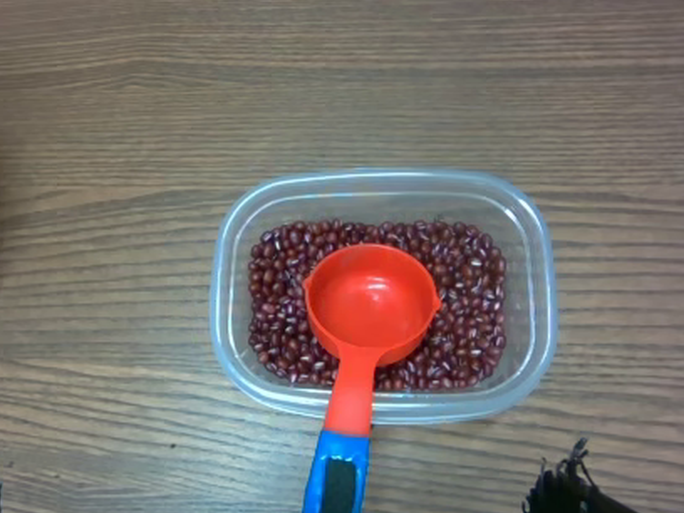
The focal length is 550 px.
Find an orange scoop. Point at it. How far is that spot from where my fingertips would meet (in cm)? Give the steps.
Where the fingertips would meet: at (265, 497), depth ≈ 9.5 cm
Orange scoop: at (369, 285), depth ≈ 29.7 cm
Ahead = object depth - fingertip depth = 29.7 - 9.5 = 20.2 cm
Right of the fingertips ≈ 5.6 cm
Down from the fingertips ≈ -4.1 cm
Straight-line distance = sqrt(ahead^2 + right^2 + down^2) = sqrt(20.2^2 + 5.6^2 + (-4.1)^2) = 21.4 cm
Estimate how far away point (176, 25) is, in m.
0.40
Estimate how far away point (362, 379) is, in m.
0.25
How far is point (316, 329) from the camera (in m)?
0.27
